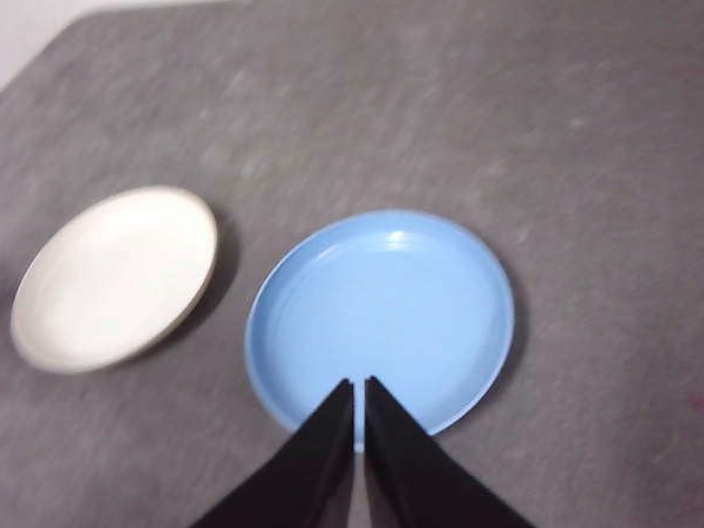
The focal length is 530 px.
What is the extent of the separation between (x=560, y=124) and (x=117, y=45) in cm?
66.7

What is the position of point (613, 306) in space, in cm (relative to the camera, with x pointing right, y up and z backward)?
(18.4, -3.0, -37.4)

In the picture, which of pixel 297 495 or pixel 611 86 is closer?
pixel 297 495

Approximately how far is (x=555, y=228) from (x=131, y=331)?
36.7 centimetres

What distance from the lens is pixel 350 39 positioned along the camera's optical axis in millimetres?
660

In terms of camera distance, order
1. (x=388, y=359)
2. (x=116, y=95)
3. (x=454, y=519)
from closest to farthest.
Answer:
1. (x=454, y=519)
2. (x=388, y=359)
3. (x=116, y=95)

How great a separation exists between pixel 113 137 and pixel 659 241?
1.989 ft

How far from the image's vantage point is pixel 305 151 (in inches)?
21.99

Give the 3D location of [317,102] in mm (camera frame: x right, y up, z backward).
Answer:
(-39, 183, -603)

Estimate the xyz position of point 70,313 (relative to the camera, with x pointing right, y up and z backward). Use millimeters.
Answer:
(-260, -46, -497)

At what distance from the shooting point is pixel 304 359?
0.407 meters

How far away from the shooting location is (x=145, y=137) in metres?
0.650

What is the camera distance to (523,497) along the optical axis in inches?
12.55

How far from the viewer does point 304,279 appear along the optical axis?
1.473 feet

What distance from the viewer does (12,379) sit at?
0.478 m

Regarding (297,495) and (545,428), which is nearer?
(297,495)

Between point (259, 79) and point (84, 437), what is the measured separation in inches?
17.53

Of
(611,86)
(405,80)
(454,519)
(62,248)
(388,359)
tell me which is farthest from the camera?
(405,80)

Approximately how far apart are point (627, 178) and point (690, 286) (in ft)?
0.354

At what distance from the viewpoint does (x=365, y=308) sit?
1.381ft

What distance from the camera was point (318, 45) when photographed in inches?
26.37

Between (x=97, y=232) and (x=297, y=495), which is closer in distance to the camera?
(x=297, y=495)

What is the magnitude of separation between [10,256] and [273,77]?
359mm
